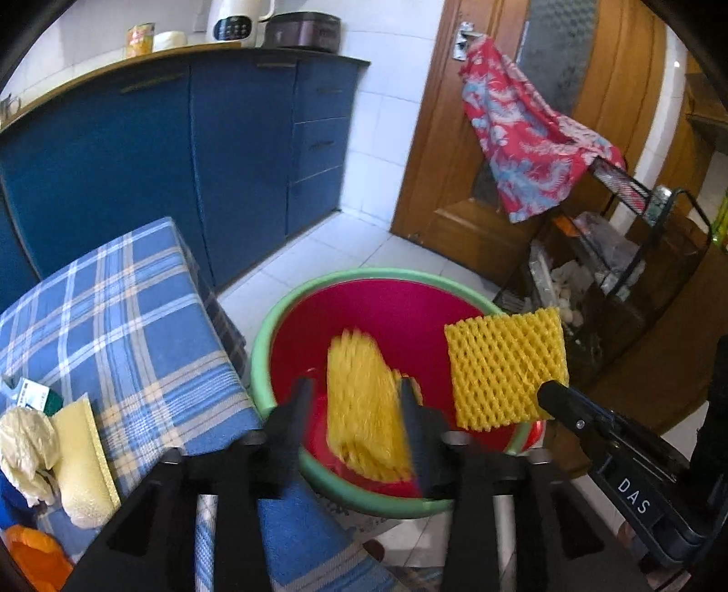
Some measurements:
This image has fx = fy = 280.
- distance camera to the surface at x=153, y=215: 519 mm
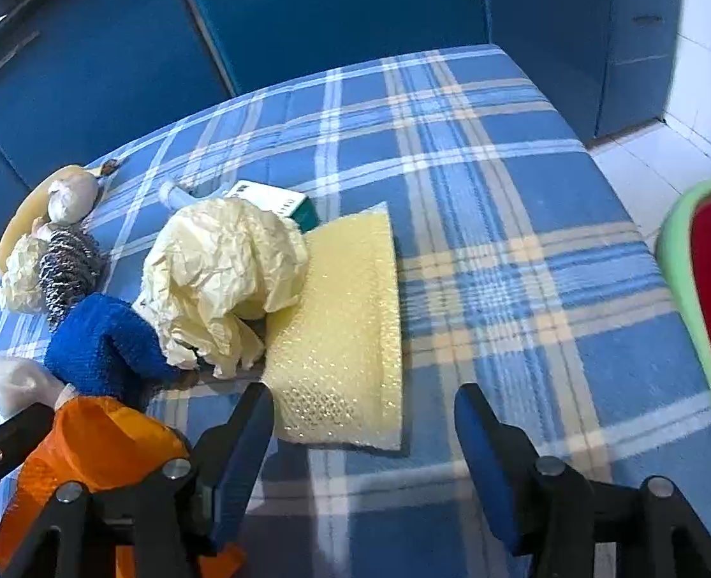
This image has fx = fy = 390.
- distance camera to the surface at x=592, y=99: 785 mm
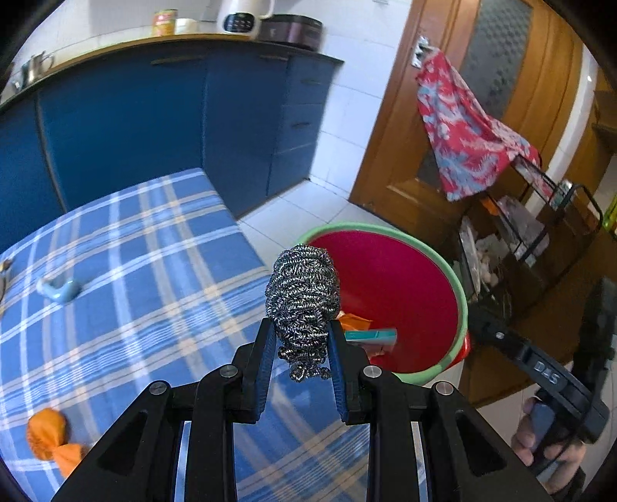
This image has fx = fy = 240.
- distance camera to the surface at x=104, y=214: 236 mm
